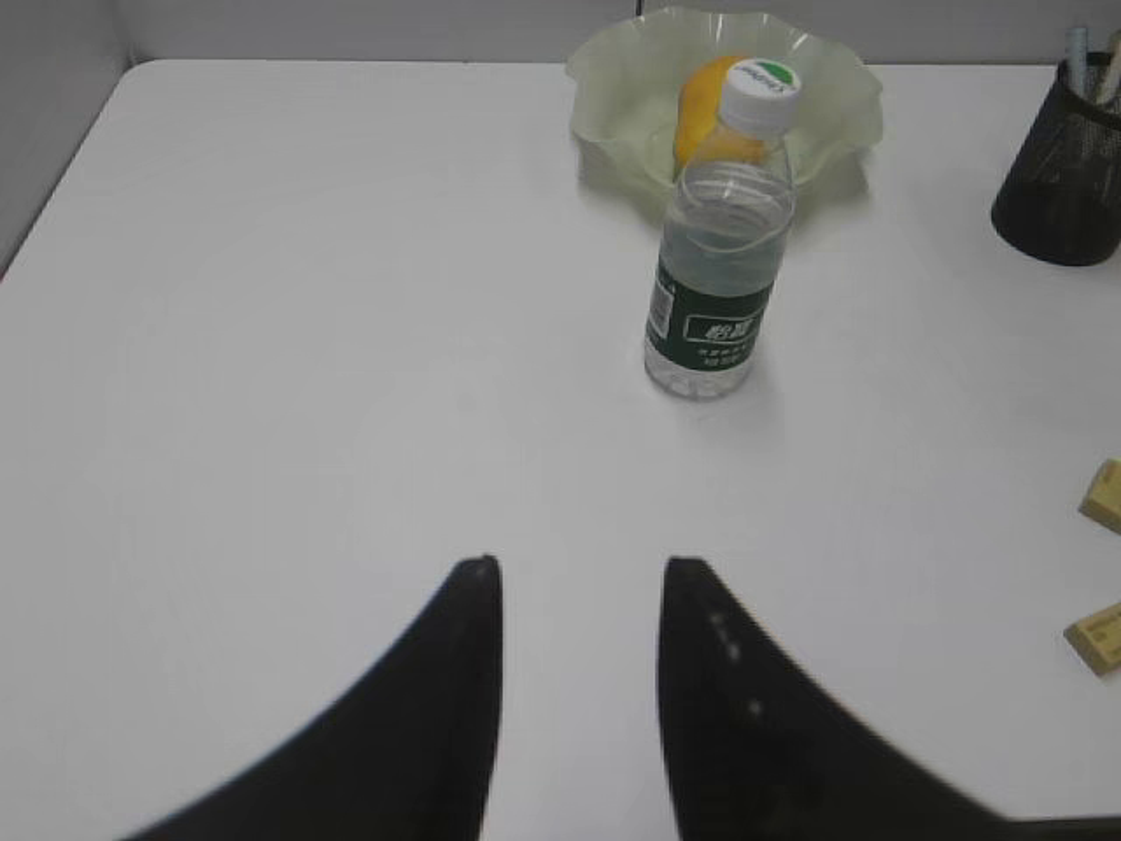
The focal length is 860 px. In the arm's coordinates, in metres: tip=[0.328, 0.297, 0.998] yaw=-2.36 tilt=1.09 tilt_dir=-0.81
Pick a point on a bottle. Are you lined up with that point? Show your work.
Bottle: at (729, 214)
Going straight down, the gripper lands: below the image
Gap right in the image ~ 0.073 m
Gap up in the image ~ 0.251 m
Image right, in the arm's axes = (cos(yaw), sin(yaw)) = (cos(-2.36), sin(-2.36)) = (-0.710, -0.704)
Image up, in the arm's axes = (-sin(yaw), cos(yaw)) = (0.704, -0.710)
Move = gap right * image right + gap up * image up = 0.073 * (-0.710, -0.704) + 0.251 * (0.704, -0.710) = (0.125, -0.230) m
Target = tip + move = (0.328, 0.297) + (0.125, -0.230) = (0.453, 0.067) m
Length of the move = sqrt(0.125**2 + (-0.230)**2) = 0.262 m
Lined up (within 0.02 m)? 0.262 >= 0.02, so no
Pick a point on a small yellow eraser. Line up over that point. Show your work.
Small yellow eraser: at (1095, 635)
Going straight down, the gripper lands: below the image
Gap right in the image ~ 0.232 m
Gap up in the image ~ 0.113 m
Image right, in the arm's axes = (cos(yaw), sin(yaw)) = (cos(-2.36), sin(-2.36)) = (-0.710, -0.704)
Image up, in the arm's axes = (-sin(yaw), cos(yaw)) = (0.704, -0.710)
Move = gap right * image right + gap up * image up = 0.232 * (-0.710, -0.704) + 0.113 * (0.704, -0.710) = (-0.085, -0.244) m
Target = tip + move = (0.328, 0.297) + (-0.085, -0.244) = (0.243, 0.053) m
Length of the move = sqrt((-0.085)**2 + (-0.244)**2) = 0.258 m
Lined up before the move (within 0.02 m)? 0.258 >= 0.02, so no
